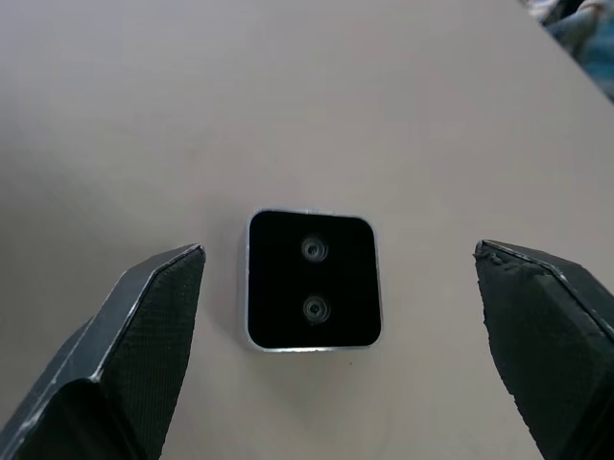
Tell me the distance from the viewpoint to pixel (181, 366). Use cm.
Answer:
About 8.4 cm.
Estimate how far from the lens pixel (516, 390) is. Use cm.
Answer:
8.3 cm, roughly.
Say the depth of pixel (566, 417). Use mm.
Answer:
About 67 mm.
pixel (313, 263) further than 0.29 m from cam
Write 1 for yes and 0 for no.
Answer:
0
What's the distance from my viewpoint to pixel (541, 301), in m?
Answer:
The depth is 0.072 m.
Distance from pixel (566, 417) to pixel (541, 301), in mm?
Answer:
roughly 20 mm
